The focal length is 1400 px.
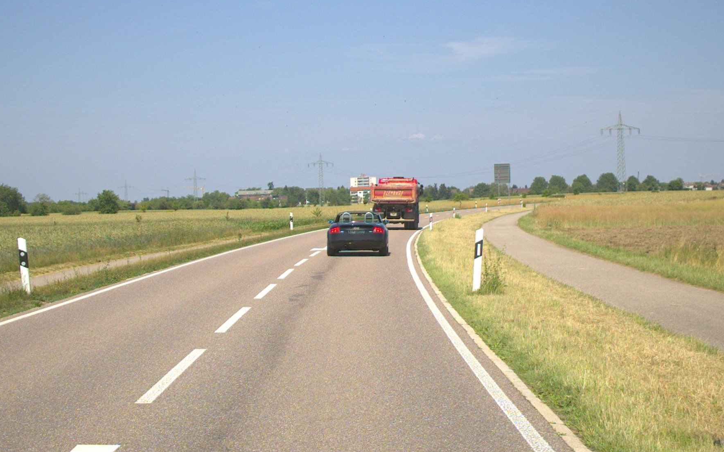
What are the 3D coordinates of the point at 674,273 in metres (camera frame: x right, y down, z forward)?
(7.42, 1.13, 33.39)

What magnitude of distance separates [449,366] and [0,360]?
4.35 m

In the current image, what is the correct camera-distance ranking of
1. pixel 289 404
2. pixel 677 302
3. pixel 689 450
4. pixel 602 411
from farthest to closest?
pixel 677 302, pixel 289 404, pixel 602 411, pixel 689 450

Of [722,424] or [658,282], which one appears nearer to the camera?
[722,424]

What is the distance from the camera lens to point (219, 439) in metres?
9.07

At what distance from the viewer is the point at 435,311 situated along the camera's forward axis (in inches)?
783

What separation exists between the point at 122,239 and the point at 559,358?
160 feet

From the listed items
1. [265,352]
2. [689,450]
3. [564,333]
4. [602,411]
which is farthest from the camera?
[564,333]

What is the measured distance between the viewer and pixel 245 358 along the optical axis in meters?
13.8

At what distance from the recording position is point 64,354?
14.1m

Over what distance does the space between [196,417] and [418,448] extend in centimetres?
194

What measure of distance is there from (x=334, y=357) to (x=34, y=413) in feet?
13.8

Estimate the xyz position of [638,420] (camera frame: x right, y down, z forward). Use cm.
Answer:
(189, 132, 960)

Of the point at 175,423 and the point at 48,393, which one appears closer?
the point at 175,423

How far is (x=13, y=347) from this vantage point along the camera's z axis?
48.5 feet

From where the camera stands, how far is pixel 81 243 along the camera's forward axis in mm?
53648

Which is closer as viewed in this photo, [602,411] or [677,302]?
[602,411]

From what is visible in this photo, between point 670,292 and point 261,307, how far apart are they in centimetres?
1038

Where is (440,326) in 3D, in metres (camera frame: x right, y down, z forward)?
(0.97, 1.24, 17.49)

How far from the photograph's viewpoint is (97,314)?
1895 centimetres

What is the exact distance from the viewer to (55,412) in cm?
1019

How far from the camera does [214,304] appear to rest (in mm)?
20965

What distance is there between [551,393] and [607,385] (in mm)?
482
